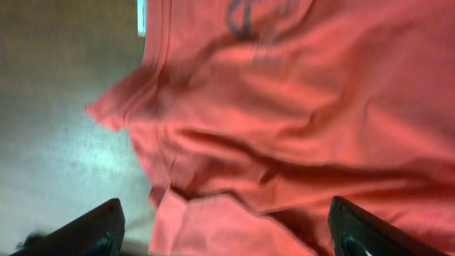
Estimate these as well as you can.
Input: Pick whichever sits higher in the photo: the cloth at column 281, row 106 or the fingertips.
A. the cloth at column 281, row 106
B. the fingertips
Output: A. the cloth at column 281, row 106
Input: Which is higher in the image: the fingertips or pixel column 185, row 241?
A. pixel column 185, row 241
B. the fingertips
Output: B. the fingertips
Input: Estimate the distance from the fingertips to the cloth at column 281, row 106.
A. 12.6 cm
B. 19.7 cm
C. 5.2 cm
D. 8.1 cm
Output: A. 12.6 cm
